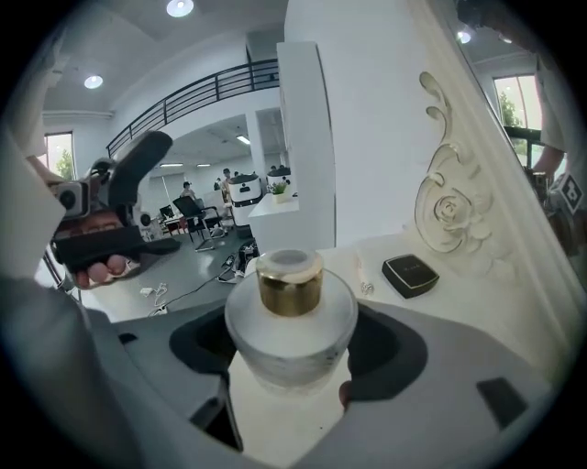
Which is further off, the point at column 215, row 154 or the point at column 392, row 258? -> The point at column 215, row 154.
Of the point at column 233, row 275 and the point at column 322, row 251, which one is farther from the camera? -> The point at column 233, row 275.
What's the distance from my viewpoint to the point at column 213, row 169? Measure in metres. -> 3.80m.
How much is the distance from the point at column 412, row 271 to the point at column 213, row 169? Measure in metres. -> 5.01m.
How far is the point at column 236, row 122 from me, looking through this camera? Measure in metres. -> 2.47m.
